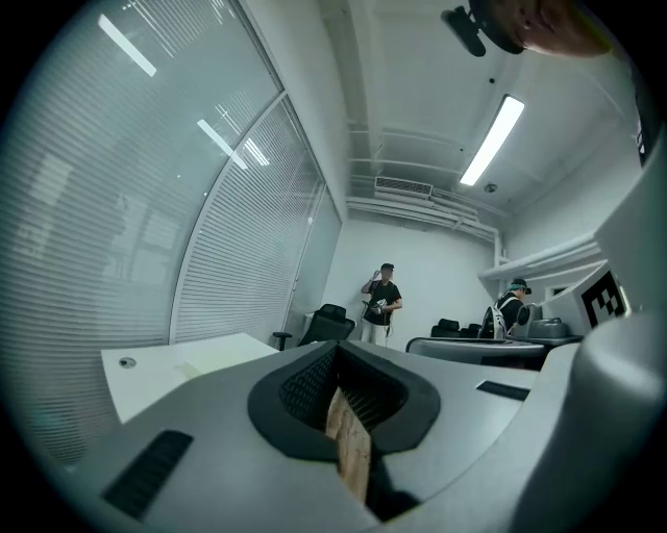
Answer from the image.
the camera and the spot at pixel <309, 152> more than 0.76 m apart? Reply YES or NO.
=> YES
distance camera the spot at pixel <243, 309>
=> 0.94 m
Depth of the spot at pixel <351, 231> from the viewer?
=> 2.74 m
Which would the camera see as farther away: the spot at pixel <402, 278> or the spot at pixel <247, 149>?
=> the spot at pixel <402, 278>
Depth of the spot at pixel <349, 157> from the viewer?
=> 2.23 m
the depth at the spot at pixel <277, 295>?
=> 1.30 m
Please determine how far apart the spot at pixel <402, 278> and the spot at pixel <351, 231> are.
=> 1.20 m
